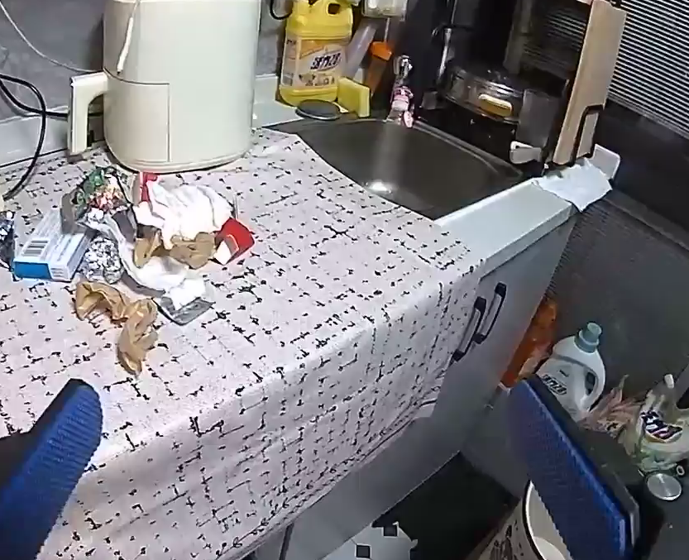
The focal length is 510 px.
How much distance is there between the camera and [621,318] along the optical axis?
41.79 inches

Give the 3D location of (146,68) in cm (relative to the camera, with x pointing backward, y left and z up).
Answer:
(-55.5, 24.2, 26.0)

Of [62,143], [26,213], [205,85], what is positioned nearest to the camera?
[26,213]

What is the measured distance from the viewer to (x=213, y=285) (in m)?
0.499

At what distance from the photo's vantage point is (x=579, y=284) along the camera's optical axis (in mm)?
1121

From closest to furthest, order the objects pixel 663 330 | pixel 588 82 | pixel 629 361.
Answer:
1. pixel 588 82
2. pixel 663 330
3. pixel 629 361

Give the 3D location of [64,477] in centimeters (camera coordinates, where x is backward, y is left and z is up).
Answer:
(-9.1, 5.8, -4.3)

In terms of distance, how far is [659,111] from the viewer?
2.873 ft

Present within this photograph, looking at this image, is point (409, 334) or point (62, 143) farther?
point (62, 143)

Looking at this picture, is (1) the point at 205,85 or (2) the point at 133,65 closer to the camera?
(2) the point at 133,65

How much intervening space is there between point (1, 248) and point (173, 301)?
21.1 cm

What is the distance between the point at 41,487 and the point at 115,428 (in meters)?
0.293

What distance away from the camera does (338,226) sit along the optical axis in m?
0.626

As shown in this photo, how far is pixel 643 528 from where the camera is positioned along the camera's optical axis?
0.070 m

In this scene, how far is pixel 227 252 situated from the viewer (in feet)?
1.751

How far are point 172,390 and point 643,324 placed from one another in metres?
1.046

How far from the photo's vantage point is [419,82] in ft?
3.355

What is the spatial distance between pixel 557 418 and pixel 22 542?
109 mm

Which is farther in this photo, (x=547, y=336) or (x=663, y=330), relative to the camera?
(x=547, y=336)

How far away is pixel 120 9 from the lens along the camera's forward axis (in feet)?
1.715

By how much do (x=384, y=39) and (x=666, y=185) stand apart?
2.271 feet

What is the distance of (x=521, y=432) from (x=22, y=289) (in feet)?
1.599

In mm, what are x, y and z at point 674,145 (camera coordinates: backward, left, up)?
(-867, -692, 260)
